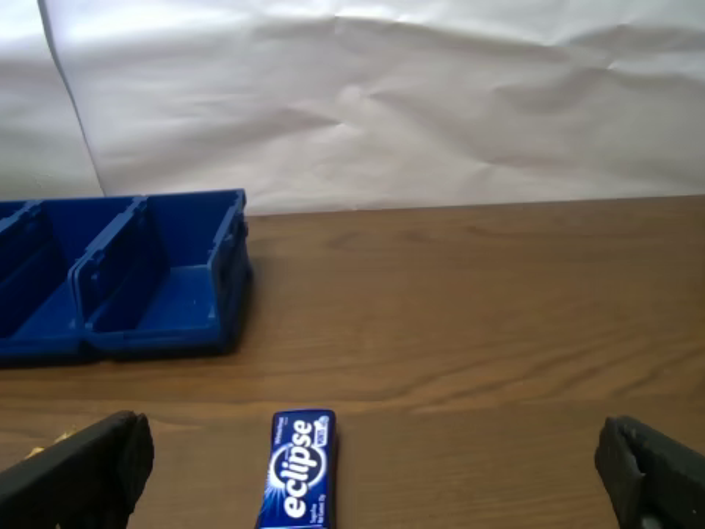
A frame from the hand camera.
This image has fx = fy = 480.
The blue pack located at column 298, row 506 lies roughly seventeen centimetres from the fingertips.
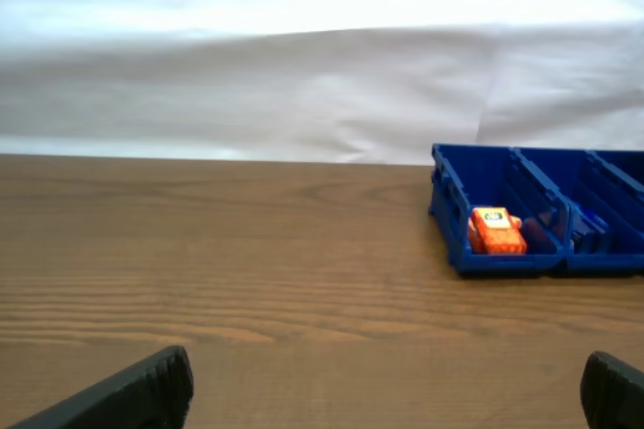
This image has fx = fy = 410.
The blue three-compartment tray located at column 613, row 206 lies roughly forty-four centimetres from the fingertips.
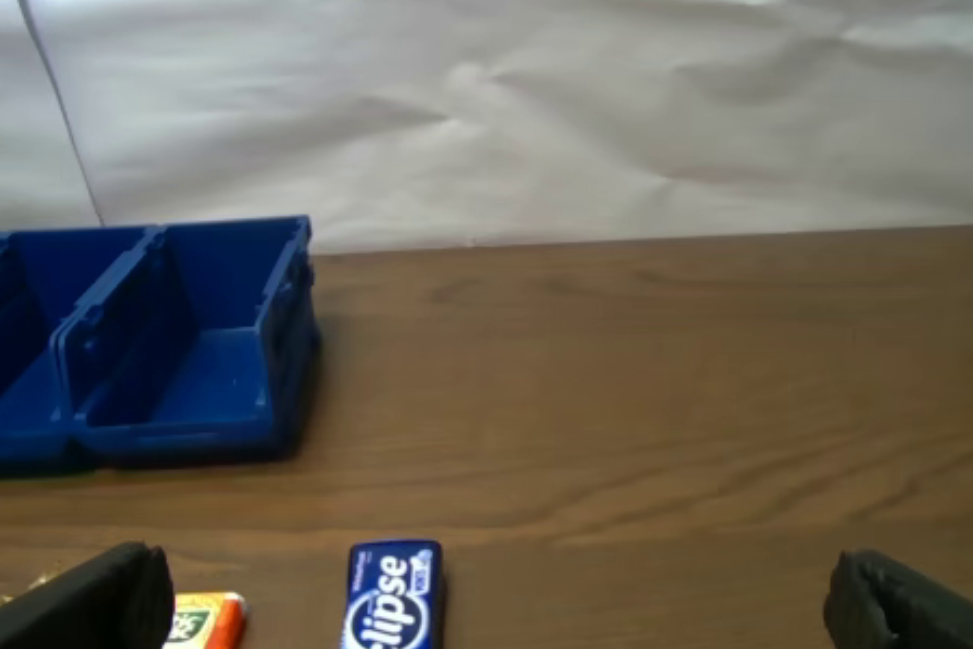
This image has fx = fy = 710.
The blue pack located at column 392, row 621 lies roughly nineteen centimetres from the fingertips.
